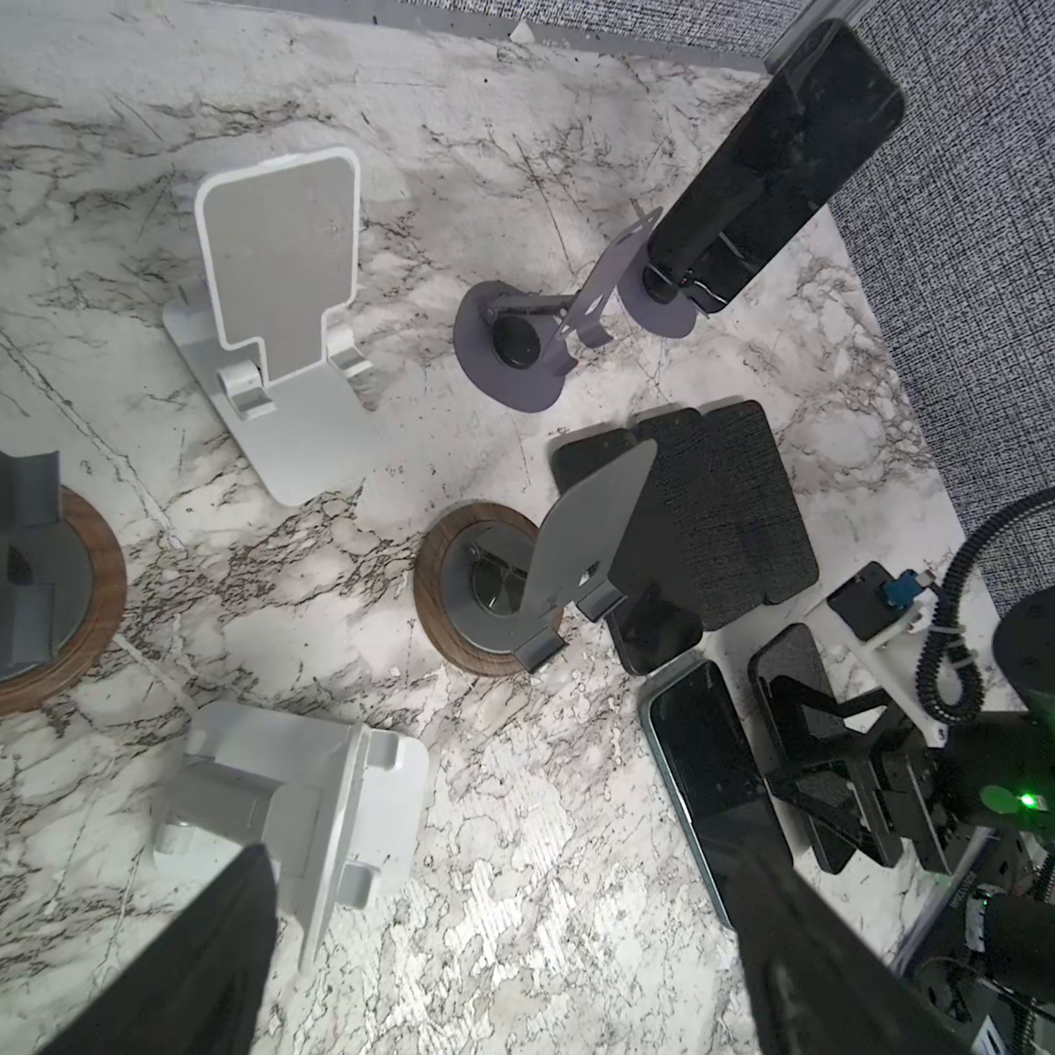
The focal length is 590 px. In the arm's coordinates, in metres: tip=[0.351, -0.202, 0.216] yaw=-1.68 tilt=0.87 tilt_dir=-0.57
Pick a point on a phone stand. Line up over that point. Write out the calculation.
Phone stand: pixel (275, 364)
Going straight down, the gripper lands at: (349, 814)
Error right in the image ≈ -0.026 m
Error up in the image ≈ 0.170 m
Image right, in the arm's axes = (cos(yaw), sin(yaw)) = (cos(-1.68), sin(-1.68)) = (-0.109, -0.994)
Image up, in the arm's axes = (-sin(yaw), cos(yaw)) = (0.994, -0.109)
Move = error right * image right + error up * image up = -0.026 * (-0.109, -0.994) + 0.170 * (0.994, -0.109) = (0.172, 0.007) m
Target = tip + move = (0.351, -0.202) + (0.172, 0.007) = (0.523, -0.195) m
Distance to move = sqrt(0.172^2 + 0.007^2) = 0.172 m
Already lined up (within 0.02 m)? 0.172 >= 0.02, so no
